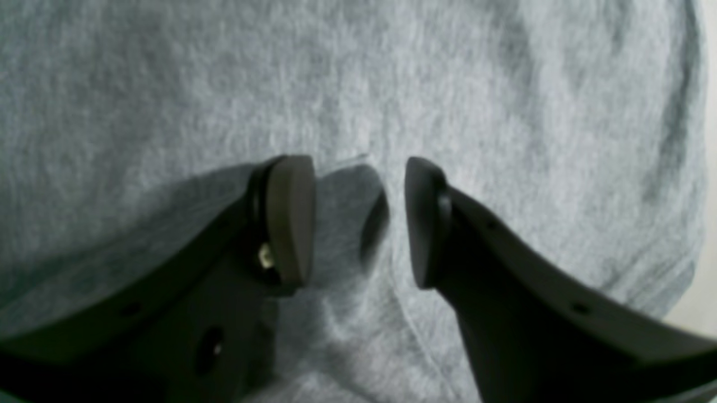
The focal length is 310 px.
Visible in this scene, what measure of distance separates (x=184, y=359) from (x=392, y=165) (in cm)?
10.0

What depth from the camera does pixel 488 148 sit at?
138mm

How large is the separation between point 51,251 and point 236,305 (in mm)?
101

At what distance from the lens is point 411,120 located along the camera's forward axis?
0.132 m

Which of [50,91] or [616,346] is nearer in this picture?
[616,346]

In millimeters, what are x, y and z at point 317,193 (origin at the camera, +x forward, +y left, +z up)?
(131, 18, 4)

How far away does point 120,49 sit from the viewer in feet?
0.372

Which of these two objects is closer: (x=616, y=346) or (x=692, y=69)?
(x=616, y=346)

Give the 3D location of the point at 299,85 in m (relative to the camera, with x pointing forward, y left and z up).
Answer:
(0.124, 0.024, 0.047)

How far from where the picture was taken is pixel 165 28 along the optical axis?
0.114 meters

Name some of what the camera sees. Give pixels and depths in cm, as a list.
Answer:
- T-shirt [359, 84]: 12.7 cm

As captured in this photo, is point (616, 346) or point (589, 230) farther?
point (589, 230)

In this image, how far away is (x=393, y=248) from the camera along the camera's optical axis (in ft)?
0.458

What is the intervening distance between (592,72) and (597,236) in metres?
0.078

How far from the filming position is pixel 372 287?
14.1 cm

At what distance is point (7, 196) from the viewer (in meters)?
0.116

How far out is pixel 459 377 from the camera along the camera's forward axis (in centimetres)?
15.5
